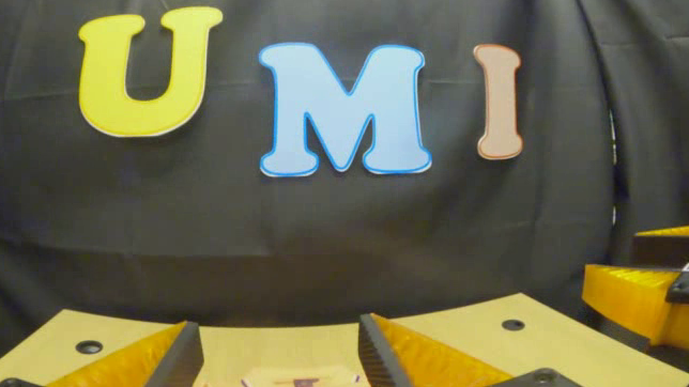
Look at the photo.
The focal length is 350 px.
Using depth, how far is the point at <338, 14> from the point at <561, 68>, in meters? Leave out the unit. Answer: 0.675
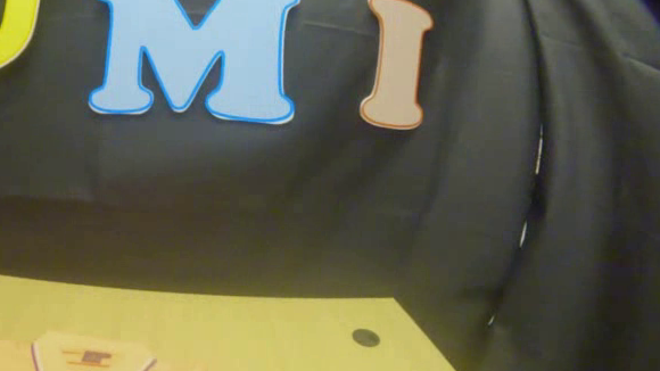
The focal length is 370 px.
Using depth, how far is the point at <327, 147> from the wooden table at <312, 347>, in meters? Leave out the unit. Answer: 0.383
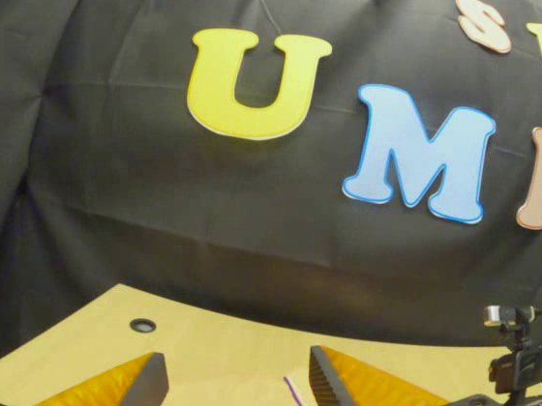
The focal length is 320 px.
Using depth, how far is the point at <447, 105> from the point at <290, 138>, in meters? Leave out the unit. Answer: 0.453
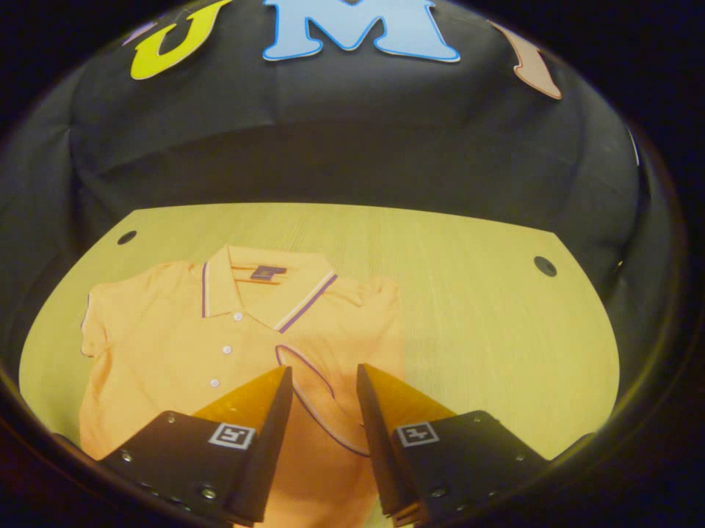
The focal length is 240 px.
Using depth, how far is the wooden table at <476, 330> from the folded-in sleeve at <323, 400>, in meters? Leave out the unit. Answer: 0.176
